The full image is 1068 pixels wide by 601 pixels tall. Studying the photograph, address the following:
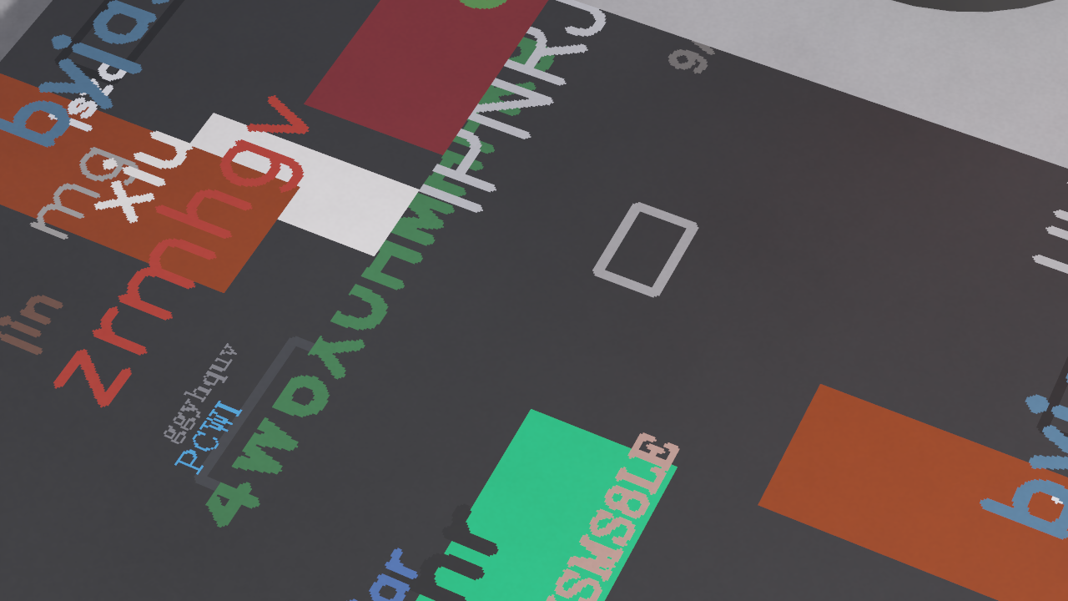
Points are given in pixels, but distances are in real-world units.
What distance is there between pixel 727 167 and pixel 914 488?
0.222 feet

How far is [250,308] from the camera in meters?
0.376

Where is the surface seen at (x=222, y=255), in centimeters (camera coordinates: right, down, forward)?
(-5.0, -0.7, 38.3)

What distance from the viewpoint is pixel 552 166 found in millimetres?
393

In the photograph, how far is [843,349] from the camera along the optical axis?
0.370 meters

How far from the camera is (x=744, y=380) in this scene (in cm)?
36.6

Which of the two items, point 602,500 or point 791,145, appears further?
point 791,145

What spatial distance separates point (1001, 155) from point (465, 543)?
0.374ft

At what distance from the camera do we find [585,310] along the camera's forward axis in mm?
375

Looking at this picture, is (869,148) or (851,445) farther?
(869,148)

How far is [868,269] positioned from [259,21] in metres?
0.115

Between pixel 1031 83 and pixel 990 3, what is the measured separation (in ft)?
0.060

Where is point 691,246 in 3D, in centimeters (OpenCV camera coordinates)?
(2.5, -0.9, 38.3)

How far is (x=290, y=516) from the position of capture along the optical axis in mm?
353

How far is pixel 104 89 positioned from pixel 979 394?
15.5cm

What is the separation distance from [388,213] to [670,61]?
0.057 meters

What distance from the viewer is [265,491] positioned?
355 mm

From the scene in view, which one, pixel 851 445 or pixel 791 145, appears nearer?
pixel 851 445

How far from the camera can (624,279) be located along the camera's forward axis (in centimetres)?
37.9

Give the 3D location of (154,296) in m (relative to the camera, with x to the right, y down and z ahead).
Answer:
(-0.060, -0.001, 0.378)

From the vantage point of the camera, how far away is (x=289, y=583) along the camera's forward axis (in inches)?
13.61
